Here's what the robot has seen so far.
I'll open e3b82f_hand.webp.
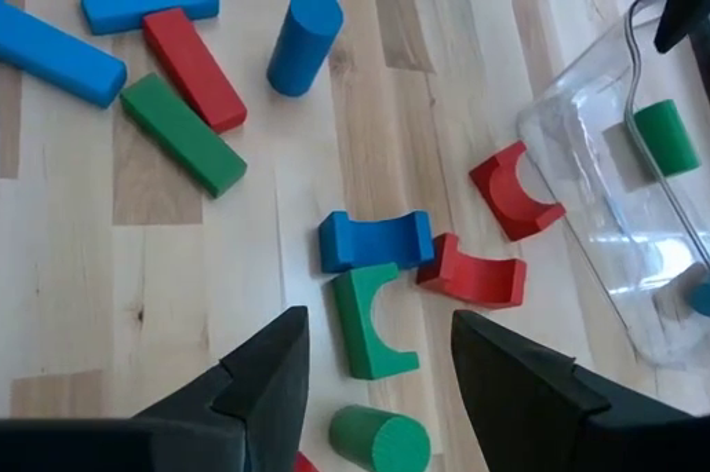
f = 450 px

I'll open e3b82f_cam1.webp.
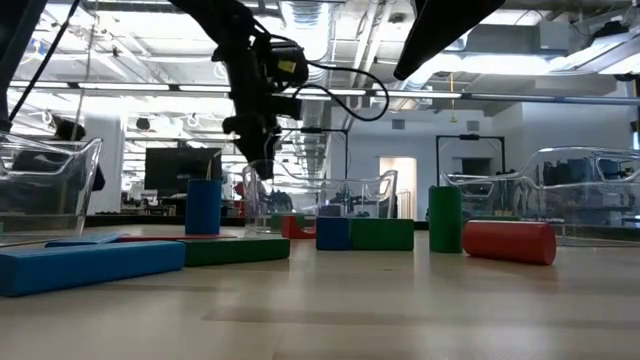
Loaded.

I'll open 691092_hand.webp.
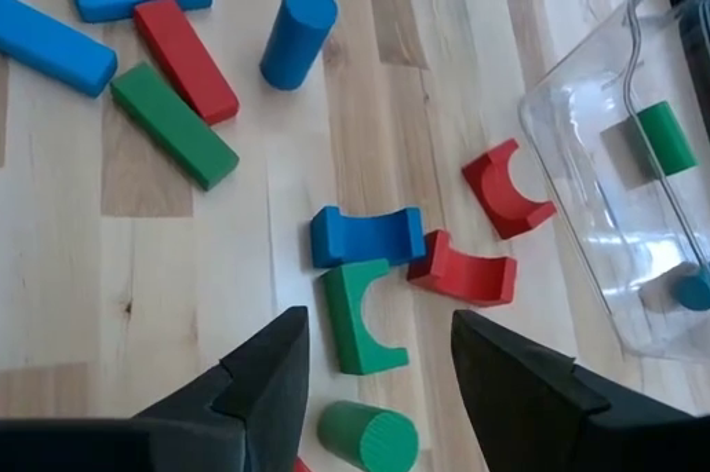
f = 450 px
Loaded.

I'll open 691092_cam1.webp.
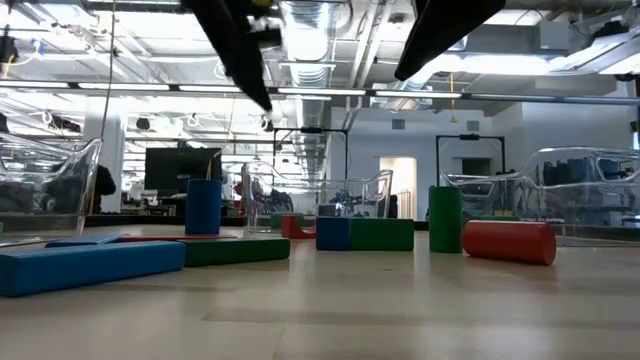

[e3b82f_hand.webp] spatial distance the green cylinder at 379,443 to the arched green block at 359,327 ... 6.4 cm
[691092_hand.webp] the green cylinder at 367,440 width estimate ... 2.8 cm
